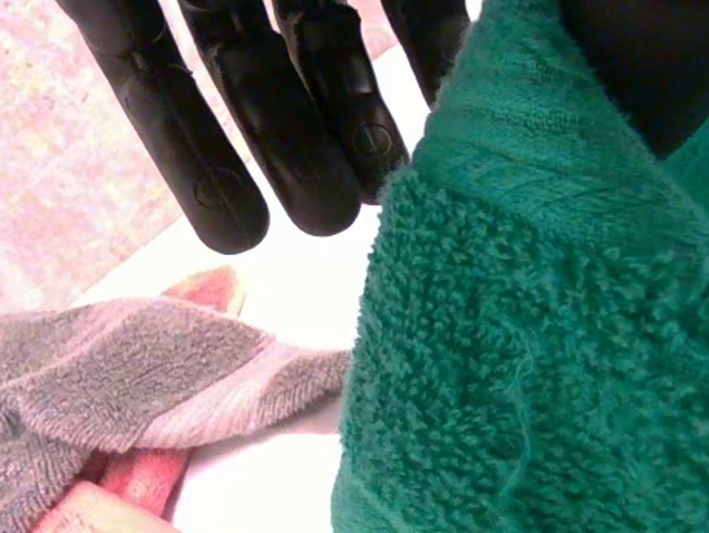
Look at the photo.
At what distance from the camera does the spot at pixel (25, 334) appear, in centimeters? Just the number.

37.1

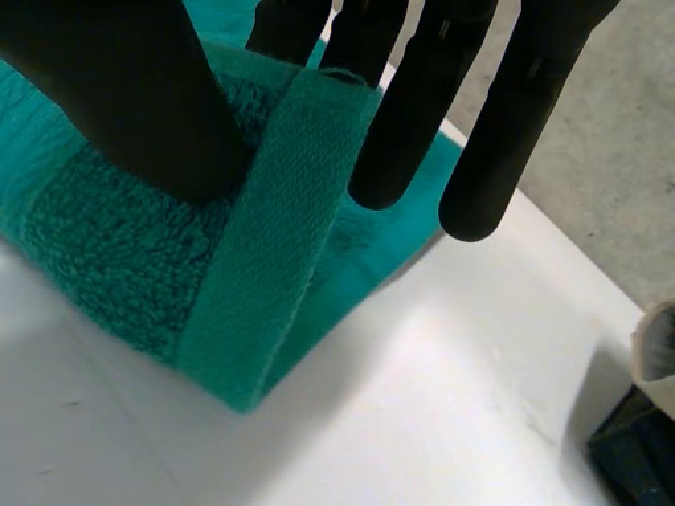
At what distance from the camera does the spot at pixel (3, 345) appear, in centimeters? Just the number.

11.6

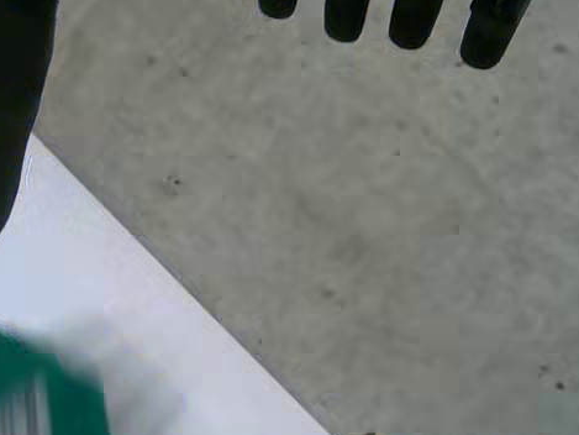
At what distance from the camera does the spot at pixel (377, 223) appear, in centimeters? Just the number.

52.2

